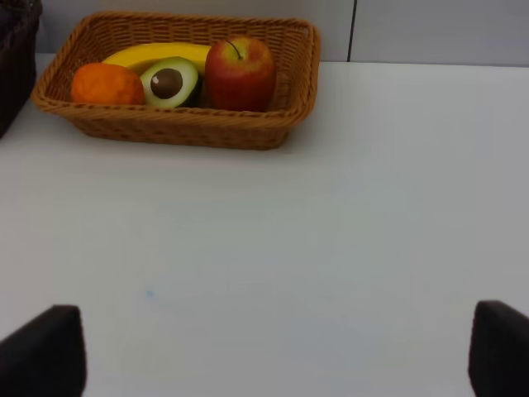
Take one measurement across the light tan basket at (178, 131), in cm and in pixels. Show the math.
Real size: about 29.8 cm
Opposite edges: (42, 74), (317, 85)
Size in the image = sqrt((317 - 42)^2 + (85 - 74)^2) = 275 px
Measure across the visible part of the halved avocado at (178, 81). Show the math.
Real size: about 6.6 cm
Opposite edges: (143, 84), (201, 80)
Size in the image = sqrt((201 - 143)^2 + (84 - 80)^2) = 58 px
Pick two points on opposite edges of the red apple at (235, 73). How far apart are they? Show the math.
Real size: about 7.8 cm
Opposite edges: (205, 71), (275, 76)
Size in the image = sqrt((275 - 205)^2 + (76 - 71)^2) = 70 px
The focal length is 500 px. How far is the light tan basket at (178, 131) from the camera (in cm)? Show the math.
Distance = focal length * real size / size in the image = 500 * 29.8 / 275 = 54.2 cm
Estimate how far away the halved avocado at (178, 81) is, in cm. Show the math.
Distance = focal length * real size / size in the image = 500 * 6.6 / 58 = 56.9 cm
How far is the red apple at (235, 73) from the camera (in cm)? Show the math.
Distance = focal length * real size / size in the image = 500 * 7.8 / 70 = 55.7 cm
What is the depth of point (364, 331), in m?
0.43
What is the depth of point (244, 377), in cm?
39.6
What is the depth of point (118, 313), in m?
0.43
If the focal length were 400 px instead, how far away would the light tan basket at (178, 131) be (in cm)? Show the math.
Distance = focal length * real size / size in the image = 400 * 29.8 / 275 = 43.3 cm
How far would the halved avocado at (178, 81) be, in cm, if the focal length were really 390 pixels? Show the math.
Distance = focal length * real size / size in the image = 390 * 6.6 / 58 = 44.4 cm
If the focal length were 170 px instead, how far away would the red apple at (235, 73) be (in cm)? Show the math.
Distance = focal length * real size / size in the image = 170 * 7.8 / 70 = 18.9 cm
